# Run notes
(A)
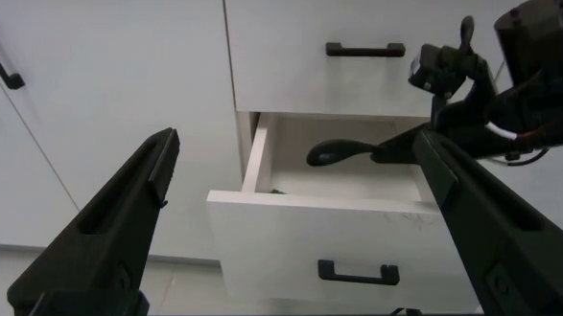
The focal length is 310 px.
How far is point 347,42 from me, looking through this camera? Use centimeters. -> 42.4 cm.
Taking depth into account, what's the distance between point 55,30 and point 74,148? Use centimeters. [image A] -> 21.7 cm.
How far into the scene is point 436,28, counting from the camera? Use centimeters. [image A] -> 40.7 cm.
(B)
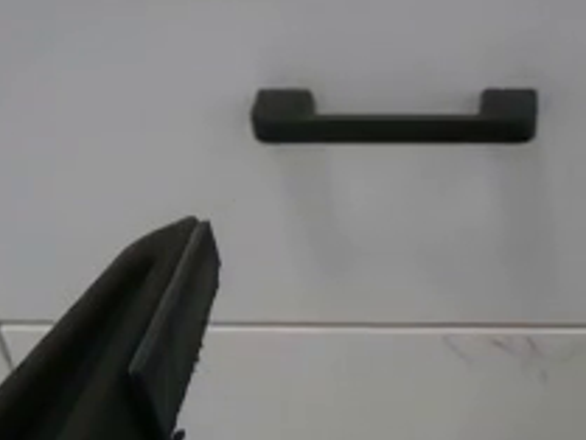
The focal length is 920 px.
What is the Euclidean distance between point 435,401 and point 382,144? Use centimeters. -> 14.6 cm.
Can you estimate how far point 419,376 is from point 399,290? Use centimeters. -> 5.0 cm.
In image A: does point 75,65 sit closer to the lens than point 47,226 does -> Yes.
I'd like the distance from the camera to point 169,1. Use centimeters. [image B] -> 33.4 cm.
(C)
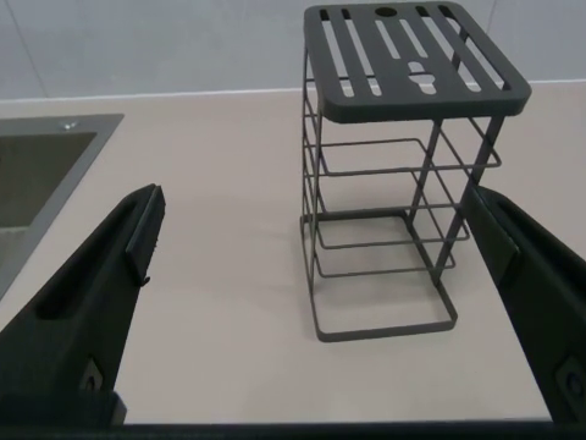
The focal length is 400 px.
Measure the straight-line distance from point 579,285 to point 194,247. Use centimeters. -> 35.8 cm.
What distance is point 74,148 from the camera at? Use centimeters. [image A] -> 56.2 cm.
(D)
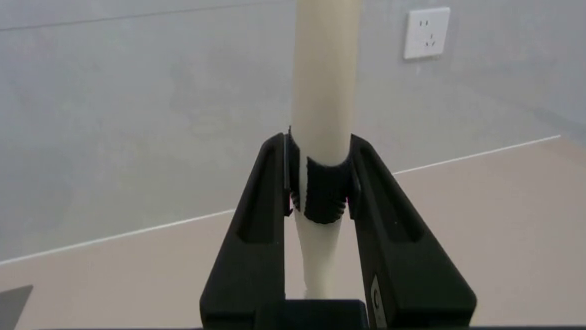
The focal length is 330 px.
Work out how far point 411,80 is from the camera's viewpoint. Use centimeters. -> 61.9 cm.
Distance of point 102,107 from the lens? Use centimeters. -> 48.7 cm.
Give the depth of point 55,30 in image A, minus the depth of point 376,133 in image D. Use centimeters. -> -22.8 cm.
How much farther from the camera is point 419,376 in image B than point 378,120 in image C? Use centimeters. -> 21.2 cm.
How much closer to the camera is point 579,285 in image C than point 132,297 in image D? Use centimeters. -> 41.9 cm.
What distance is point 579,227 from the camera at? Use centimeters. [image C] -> 41.0 cm.
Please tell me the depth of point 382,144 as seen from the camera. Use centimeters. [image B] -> 32.7 cm.
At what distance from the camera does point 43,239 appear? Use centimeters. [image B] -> 40.0 cm.
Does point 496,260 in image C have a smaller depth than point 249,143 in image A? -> Yes.
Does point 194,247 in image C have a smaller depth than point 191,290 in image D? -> Yes.
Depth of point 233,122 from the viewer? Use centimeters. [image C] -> 59.9 cm.
